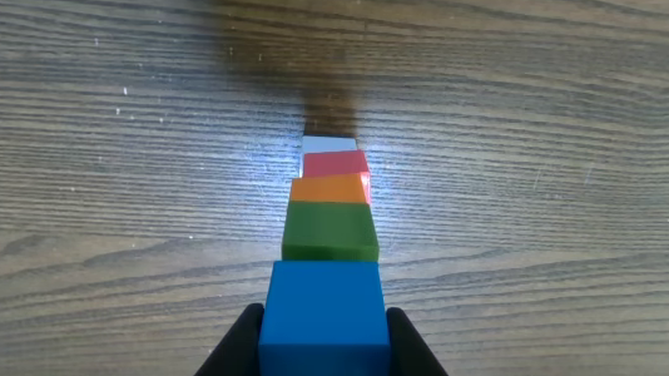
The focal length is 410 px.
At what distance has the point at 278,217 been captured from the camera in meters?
0.22

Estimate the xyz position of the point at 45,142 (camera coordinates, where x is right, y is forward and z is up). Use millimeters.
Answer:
(-144, 200, 23)

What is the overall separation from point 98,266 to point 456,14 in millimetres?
228

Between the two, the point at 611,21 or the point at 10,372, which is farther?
the point at 10,372

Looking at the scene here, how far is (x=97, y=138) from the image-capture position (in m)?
0.20

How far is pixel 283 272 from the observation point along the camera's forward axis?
9.4 cm

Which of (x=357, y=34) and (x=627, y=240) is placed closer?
(x=357, y=34)

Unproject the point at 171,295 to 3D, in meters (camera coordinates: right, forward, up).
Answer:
(-0.097, 0.237, -0.063)

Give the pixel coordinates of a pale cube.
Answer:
(327, 143)

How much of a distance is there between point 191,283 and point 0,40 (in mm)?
149

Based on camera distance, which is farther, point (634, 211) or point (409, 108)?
point (634, 211)

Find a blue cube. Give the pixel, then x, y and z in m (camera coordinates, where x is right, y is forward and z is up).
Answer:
(325, 302), at (-0.002, 0.086, -0.024)

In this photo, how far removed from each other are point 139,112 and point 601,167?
0.23m

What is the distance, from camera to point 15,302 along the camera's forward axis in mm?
235

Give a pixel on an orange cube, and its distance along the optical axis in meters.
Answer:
[330,189], 0.134 meters

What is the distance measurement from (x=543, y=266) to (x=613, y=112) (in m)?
0.09

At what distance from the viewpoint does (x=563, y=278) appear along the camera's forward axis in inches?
9.54

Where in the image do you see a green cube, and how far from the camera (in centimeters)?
(330, 235), 10.8 centimeters

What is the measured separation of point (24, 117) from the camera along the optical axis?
0.638 ft

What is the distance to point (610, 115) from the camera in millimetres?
205

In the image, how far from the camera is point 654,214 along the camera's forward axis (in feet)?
0.75
